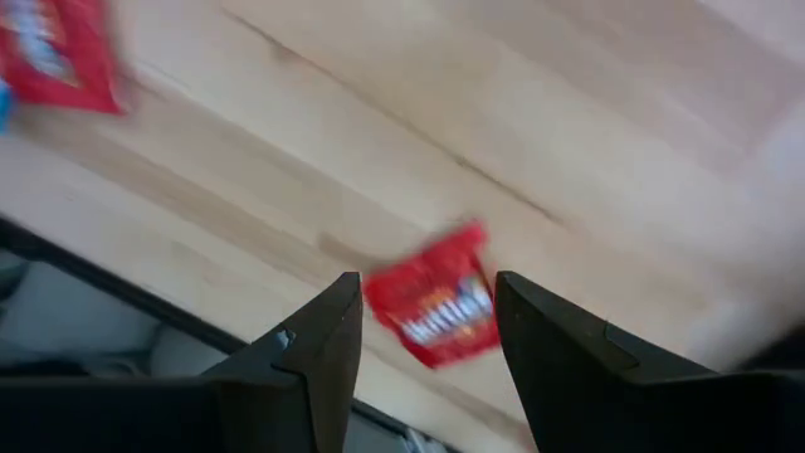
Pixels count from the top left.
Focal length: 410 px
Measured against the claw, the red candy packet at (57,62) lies left.
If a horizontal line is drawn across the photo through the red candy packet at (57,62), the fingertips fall below it.
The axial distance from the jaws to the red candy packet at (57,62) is 12.0cm.
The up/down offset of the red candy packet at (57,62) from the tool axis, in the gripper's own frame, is 6.1cm up.
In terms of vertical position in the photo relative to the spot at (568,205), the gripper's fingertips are further down.
